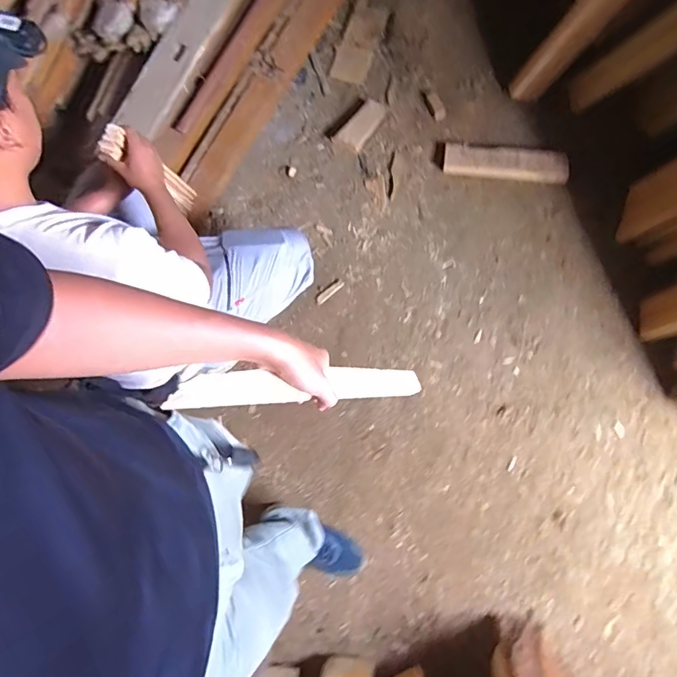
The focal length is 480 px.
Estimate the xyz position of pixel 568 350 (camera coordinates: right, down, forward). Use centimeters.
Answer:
(71.5, 3.6, 147.8)

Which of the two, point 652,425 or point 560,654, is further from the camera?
point 652,425

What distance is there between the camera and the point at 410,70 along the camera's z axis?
5.664ft

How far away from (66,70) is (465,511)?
6.267ft

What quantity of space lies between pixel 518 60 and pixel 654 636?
1806mm

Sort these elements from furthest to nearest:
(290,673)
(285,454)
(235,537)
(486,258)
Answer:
(486,258) → (285,454) → (290,673) → (235,537)

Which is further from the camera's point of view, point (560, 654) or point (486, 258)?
point (486, 258)

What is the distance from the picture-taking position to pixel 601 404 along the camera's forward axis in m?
1.43

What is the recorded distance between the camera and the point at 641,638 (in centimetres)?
123.5

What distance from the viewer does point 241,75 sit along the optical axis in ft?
5.09

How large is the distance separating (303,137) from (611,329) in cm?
121.4

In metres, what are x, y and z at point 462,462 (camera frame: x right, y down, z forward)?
(0.364, 0.362, 1.391)

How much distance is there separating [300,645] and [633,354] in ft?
4.21

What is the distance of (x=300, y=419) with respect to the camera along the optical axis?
4.705ft

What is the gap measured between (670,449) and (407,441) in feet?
2.55

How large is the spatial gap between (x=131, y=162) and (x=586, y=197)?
1416mm

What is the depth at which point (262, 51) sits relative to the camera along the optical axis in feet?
5.12

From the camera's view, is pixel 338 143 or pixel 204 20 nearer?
pixel 204 20

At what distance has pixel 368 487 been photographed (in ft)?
4.45

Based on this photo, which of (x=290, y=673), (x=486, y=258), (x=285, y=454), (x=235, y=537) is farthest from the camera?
(x=486, y=258)

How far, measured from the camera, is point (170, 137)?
1507 millimetres

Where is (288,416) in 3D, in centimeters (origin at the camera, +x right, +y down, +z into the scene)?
(-15.1, 23.6, 143.7)

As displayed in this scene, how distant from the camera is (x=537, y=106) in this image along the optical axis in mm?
1695
